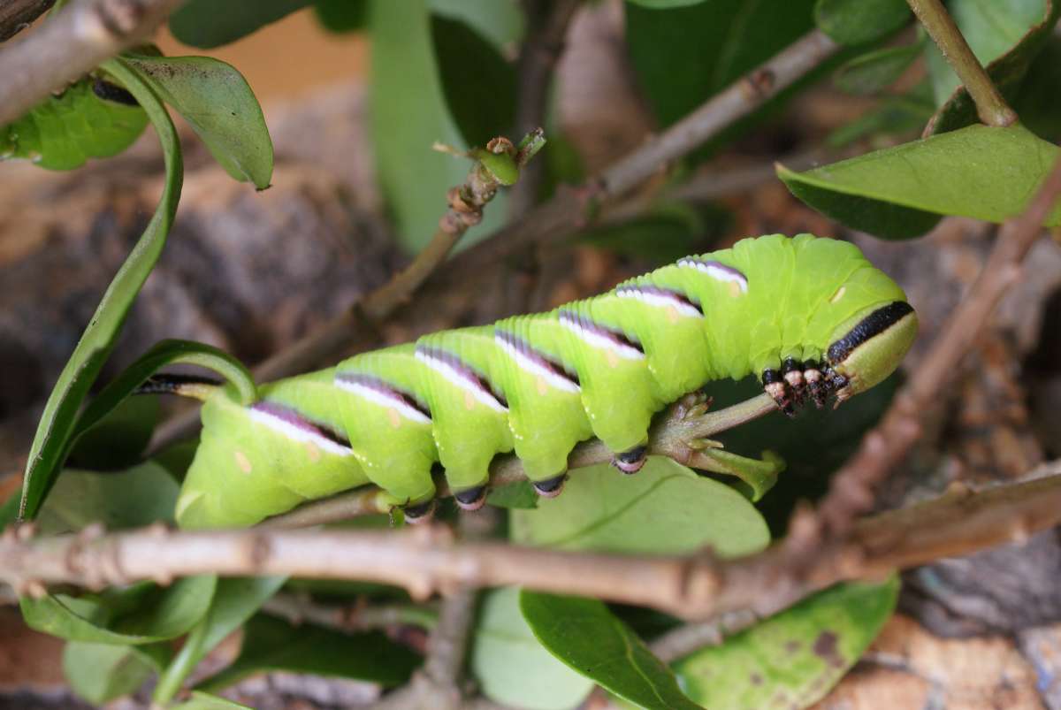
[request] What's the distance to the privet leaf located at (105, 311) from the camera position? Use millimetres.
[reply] 144
